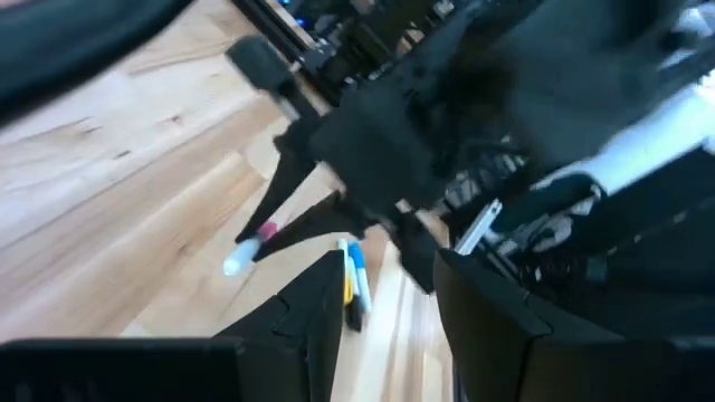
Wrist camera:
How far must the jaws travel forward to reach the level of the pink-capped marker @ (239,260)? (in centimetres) 9.5 centimetres
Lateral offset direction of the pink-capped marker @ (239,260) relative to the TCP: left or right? left
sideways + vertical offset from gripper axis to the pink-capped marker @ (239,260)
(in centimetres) left 8.2 centimetres, down 5.0 centimetres
